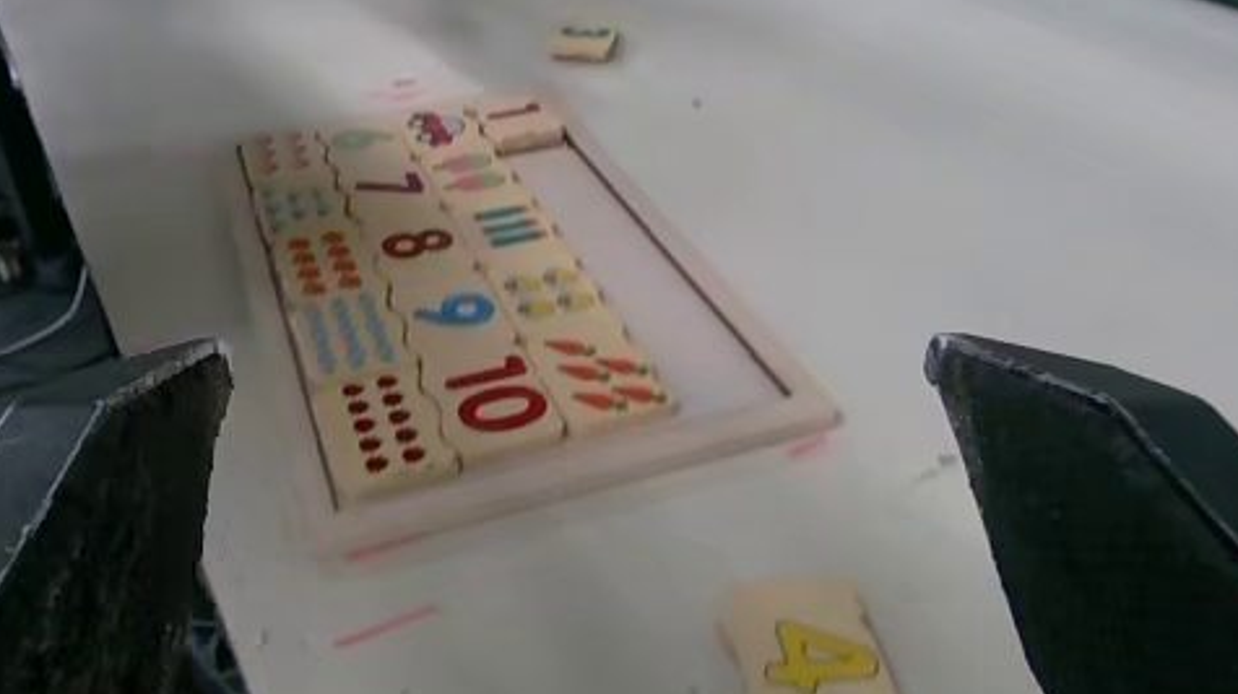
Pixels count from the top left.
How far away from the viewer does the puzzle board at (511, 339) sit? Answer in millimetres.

around 267 mm

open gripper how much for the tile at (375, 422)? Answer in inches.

around 1.1 in

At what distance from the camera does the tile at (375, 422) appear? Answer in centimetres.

around 24.2 cm

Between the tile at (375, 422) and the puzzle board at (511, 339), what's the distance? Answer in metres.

around 0.045 m

